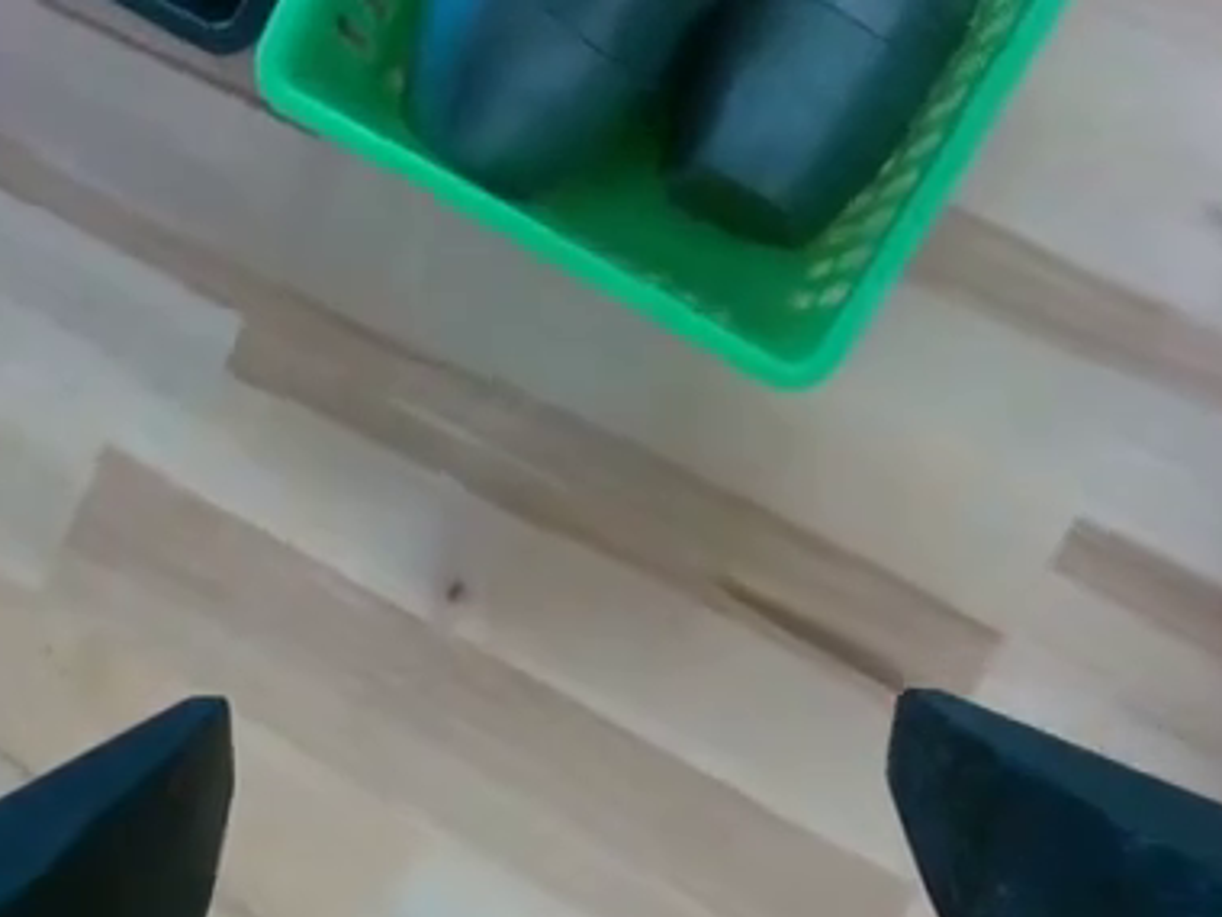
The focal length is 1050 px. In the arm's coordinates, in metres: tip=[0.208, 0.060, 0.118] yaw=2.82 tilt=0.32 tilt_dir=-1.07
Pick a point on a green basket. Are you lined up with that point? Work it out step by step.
Green basket: pixel (766, 304)
Where the gripper would land: (676, 578)
Error right in the image ≈ 0.017 m
Error up in the image ≈ 0.057 m
Image right, in the arm's axes = (cos(yaw), sin(yaw)) = (cos(2.82), sin(2.82)) = (-0.949, 0.316)
Image up, in the arm's axes = (-sin(yaw), cos(yaw)) = (-0.316, -0.949)
Move = error right · image right + error up · image up = 0.017 · (-0.949, 0.316) + 0.057 · (-0.316, -0.949) = (-0.034, -0.049) m
Goal = tip + move = (0.208, 0.060) + (-0.034, -0.049) = (0.174, 0.011) m
Distance to move = √((-0.034)² + (-0.049)²) = 0.060 m
Lined up (within 0.02 m)? 0.060 ≥ 0.02, so no
